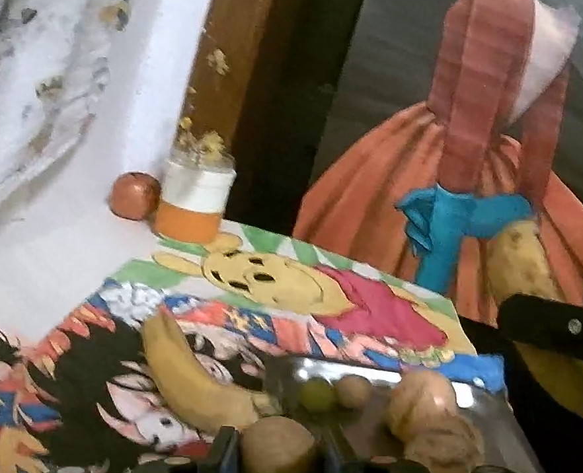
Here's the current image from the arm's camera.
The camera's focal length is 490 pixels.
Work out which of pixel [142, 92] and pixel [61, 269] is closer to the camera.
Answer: Pixel [61, 269]
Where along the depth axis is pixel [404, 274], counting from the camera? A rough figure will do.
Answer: 35 inches
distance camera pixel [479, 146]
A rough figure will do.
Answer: 32 inches
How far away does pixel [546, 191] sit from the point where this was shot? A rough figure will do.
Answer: 32 inches
